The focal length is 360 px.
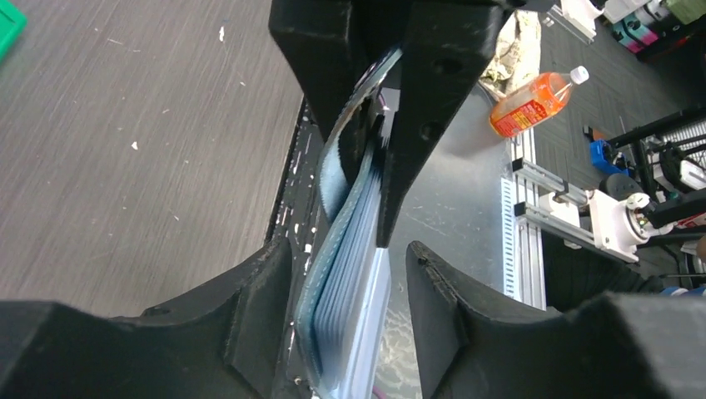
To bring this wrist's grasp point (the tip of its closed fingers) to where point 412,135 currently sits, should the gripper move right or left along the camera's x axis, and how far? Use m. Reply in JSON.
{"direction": "right", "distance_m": 0.023}

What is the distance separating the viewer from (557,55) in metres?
3.122

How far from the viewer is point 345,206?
122 millimetres

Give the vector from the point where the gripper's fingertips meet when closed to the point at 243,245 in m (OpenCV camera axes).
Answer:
(-0.143, 0.041, 0.330)

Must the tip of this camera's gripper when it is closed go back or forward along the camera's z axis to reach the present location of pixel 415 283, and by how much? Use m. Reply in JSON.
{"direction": "back", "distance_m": 0.032}

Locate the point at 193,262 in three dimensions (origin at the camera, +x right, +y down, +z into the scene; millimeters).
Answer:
(-197, 75, 443)

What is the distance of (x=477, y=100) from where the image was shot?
841 mm

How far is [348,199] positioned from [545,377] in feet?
0.282

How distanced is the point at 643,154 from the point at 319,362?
403.2 centimetres

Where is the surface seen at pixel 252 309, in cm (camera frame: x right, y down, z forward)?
(-2.4, 2.6, 8.7)

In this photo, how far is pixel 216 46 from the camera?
1.807 ft

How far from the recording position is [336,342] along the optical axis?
0.109 meters

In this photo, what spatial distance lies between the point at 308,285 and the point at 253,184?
431 mm

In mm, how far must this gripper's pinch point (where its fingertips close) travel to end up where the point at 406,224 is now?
484

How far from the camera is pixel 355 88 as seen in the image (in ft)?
0.356

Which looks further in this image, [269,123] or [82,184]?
[269,123]

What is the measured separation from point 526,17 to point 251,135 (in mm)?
747

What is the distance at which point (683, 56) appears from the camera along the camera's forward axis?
4.375m

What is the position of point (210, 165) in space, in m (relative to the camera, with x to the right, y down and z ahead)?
(-0.195, -0.050, 0.490)

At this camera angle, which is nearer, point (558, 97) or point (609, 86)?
point (558, 97)

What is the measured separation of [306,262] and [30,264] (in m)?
0.306

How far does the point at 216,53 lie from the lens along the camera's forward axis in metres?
0.547

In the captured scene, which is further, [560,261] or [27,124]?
[560,261]

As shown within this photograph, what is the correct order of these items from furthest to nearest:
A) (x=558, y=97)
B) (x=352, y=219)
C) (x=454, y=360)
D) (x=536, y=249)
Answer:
(x=536, y=249)
(x=558, y=97)
(x=352, y=219)
(x=454, y=360)

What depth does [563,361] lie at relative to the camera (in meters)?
0.041

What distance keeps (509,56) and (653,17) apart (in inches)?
165.78

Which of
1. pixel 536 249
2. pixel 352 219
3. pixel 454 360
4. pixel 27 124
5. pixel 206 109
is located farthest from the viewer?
pixel 536 249
